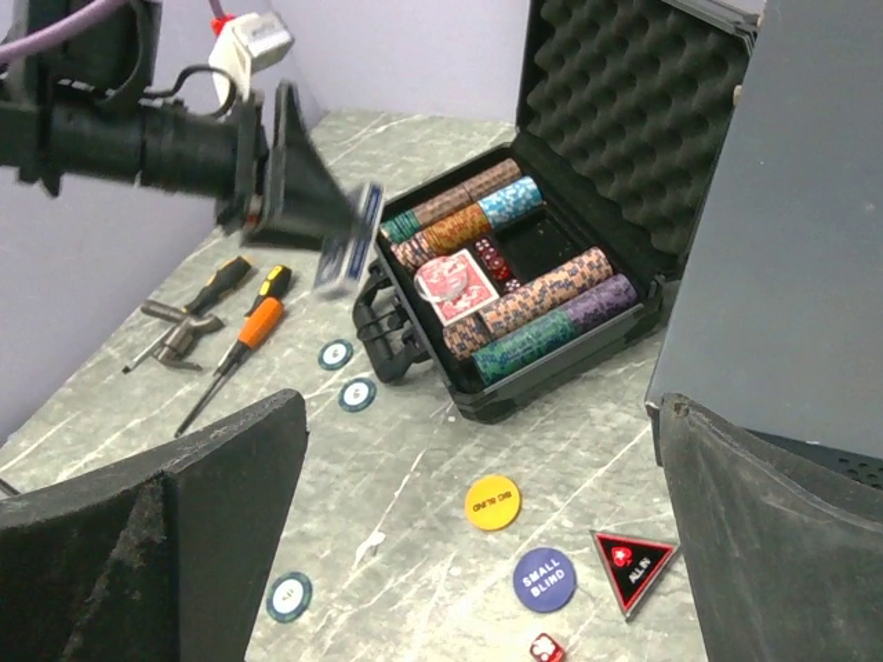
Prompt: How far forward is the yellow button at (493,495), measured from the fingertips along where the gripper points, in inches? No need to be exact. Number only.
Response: 5

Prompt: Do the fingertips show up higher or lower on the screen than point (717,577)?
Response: higher

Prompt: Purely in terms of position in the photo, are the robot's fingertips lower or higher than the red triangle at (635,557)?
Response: higher

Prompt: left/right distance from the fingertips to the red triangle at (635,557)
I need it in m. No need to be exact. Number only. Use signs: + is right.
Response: 0.11

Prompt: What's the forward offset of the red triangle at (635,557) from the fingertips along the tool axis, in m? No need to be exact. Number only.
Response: 0.08

